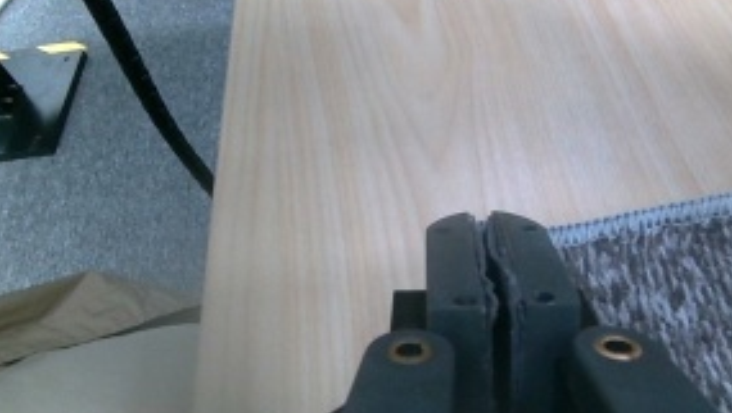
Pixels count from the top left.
**which one is more distant the beige sleeve at (21, 411) or the spot at (707, 96)**
beige sleeve at (21, 411)

**Tell me if the spot at (640, 362) is beyond 5 cm from the camera. Return a boolean.**
true

**How far is the spot at (199, 91) from where the picture was taken? [centimeters] Just the number.**
123.5

**Which is nearer in depth, the spot at (545, 352) or the spot at (60, 152)?**
spot at (545, 352)

**Looking at this photo, what's the depth of the spot at (561, 101)? [centimeters] Just the number.**
18.6

